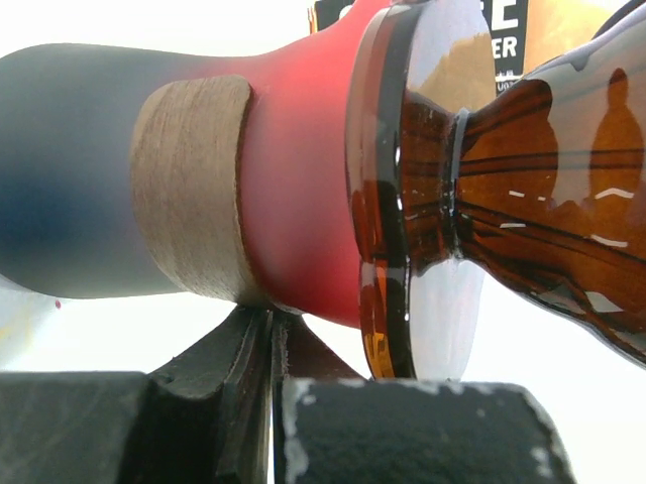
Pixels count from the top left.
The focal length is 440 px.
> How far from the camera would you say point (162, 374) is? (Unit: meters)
0.076 m
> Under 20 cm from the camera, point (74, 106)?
yes
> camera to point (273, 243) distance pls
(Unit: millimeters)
89 mm
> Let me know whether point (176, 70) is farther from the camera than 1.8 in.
yes
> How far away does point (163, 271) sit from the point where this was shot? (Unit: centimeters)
11.1 cm
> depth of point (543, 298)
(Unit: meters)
0.082 m
